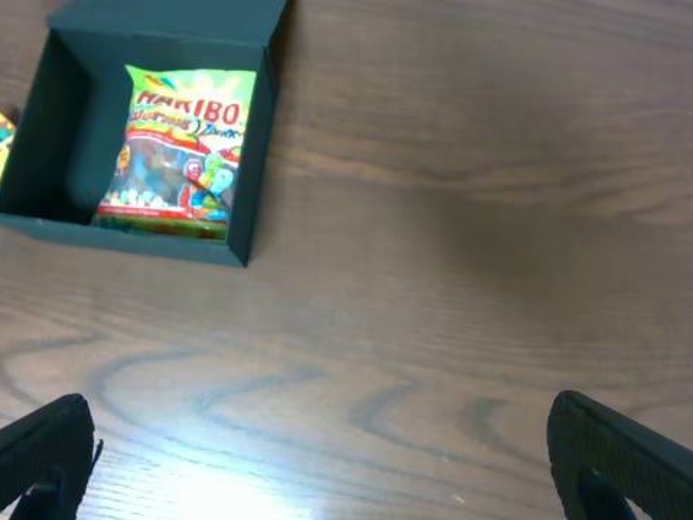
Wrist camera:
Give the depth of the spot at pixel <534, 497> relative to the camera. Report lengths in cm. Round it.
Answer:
Approximately 40cm
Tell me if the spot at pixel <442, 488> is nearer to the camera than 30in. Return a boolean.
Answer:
True
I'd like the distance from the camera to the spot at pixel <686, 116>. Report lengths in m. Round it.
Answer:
Approximately 0.48m
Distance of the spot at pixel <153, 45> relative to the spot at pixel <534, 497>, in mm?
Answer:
Approximately 505mm
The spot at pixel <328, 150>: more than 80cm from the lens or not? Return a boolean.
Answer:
False
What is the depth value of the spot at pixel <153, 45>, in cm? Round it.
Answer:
Approximately 40cm
